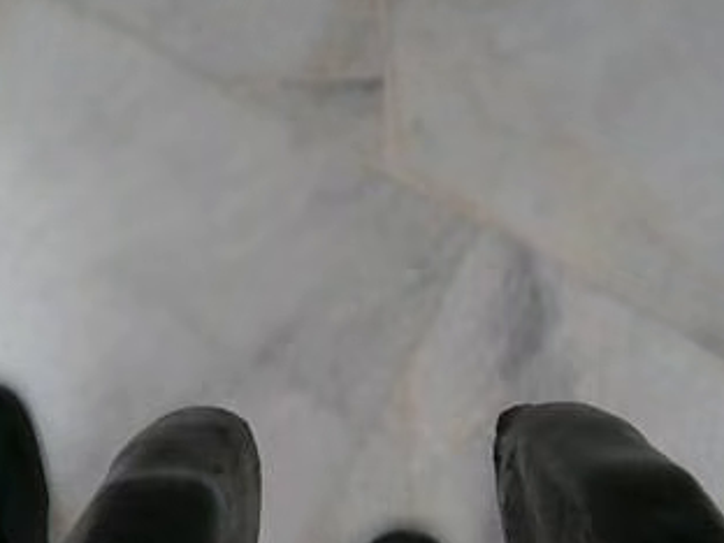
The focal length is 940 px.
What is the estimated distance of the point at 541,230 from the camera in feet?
2.108

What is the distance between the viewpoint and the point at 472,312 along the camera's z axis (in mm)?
639

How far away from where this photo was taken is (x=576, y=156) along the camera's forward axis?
647 mm

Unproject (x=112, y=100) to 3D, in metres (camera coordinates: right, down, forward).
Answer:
(-0.177, -0.119, 0.667)

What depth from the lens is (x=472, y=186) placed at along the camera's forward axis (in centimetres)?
64.8

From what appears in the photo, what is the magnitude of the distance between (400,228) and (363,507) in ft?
0.633

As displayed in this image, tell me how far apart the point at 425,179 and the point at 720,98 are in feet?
0.676

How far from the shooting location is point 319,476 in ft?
2.073

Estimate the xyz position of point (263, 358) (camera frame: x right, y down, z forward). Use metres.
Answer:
(-0.070, 0.061, 0.643)

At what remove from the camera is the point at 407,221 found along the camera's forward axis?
648mm

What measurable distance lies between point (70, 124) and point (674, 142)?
1.370 feet

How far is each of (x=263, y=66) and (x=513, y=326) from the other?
0.250 m

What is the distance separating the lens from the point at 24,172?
26.22 inches

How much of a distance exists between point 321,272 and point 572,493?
1.887ft

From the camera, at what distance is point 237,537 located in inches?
3.09

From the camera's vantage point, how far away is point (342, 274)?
64.6cm

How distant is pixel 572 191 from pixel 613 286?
0.071 metres

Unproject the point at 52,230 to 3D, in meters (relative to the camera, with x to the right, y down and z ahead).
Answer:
(-0.220, -0.028, 0.661)
